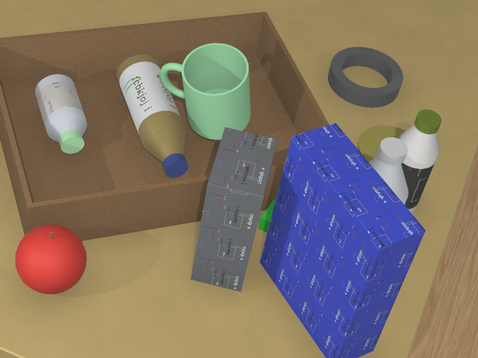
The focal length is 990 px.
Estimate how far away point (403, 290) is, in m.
1.20
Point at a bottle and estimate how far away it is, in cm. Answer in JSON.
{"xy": [154, 112], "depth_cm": 126.6}
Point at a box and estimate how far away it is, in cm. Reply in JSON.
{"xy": [338, 242], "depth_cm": 102.1}
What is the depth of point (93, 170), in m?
1.26
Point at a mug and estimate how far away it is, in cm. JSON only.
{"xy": [213, 78], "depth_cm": 132.1}
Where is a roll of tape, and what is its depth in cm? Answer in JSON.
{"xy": [361, 92], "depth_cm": 141.0}
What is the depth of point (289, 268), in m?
1.14
